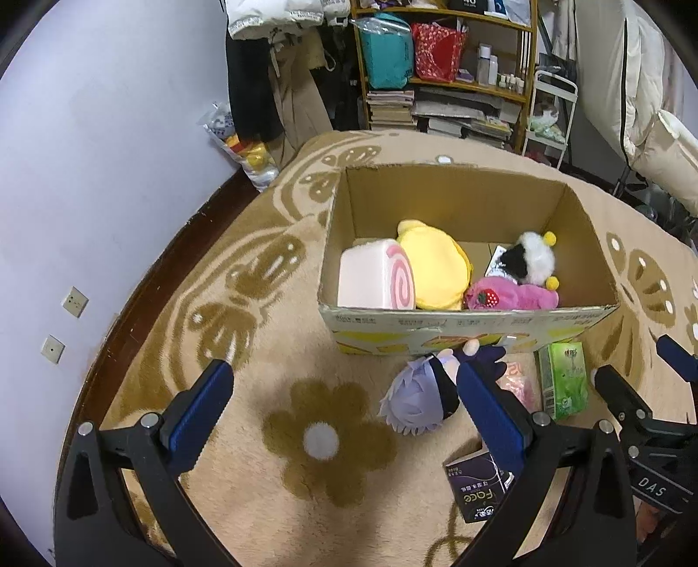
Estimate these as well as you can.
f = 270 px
Question: For this image, is point (254, 186) less than 200 centimeters away from the camera?
1) No
2) Yes
Answer: 2)

Question: What is the distance between the camera and the box seen at (471, 323)?
1) 50.7 centimeters
2) 15.8 centimeters
3) 28.3 centimeters
4) 90.7 centimeters
Answer: 2)

Question: Let me know the depth of point (395, 349).
1) 22.7 centimeters
2) 15.1 centimeters
Answer: 1)

Question: Pick the farther one: point (265, 377) or point (422, 391).
1) point (422, 391)
2) point (265, 377)
Answer: 2)

Question: Find the real distance, not the image one, between the doll seen at (419, 397) and point (422, 391).
Answer: 0.5 centimeters

